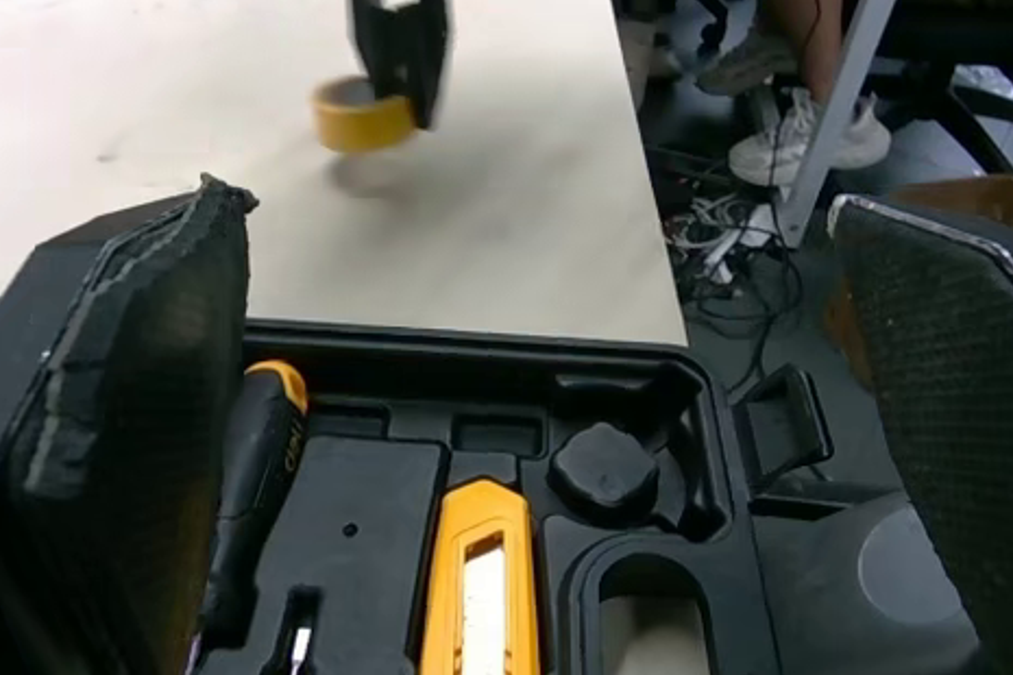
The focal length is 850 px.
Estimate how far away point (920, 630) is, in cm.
35.2
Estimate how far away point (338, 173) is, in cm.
37.2
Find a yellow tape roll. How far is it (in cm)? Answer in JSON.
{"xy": [354, 123], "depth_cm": 35.1}
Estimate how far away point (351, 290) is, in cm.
31.8
